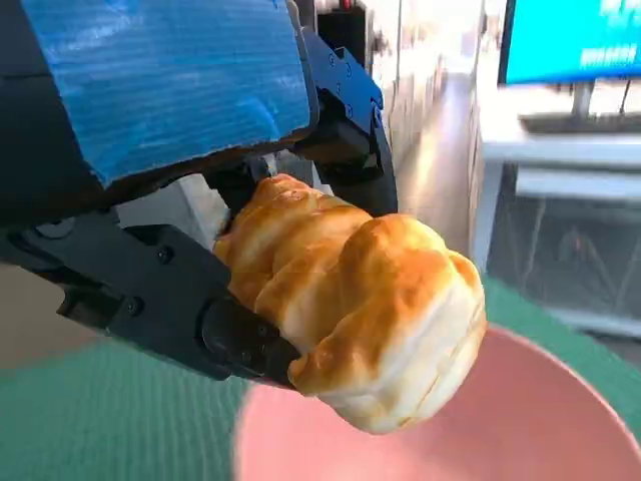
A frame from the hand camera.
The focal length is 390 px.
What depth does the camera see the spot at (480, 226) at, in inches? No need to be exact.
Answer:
It's roughly 43 in from the lens.
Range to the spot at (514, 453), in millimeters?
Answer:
The depth is 246 mm.
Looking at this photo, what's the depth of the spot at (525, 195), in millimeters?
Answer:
It's roughly 1026 mm from the lens.
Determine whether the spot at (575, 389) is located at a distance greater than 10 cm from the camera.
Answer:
Yes.
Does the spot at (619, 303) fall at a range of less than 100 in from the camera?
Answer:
Yes.
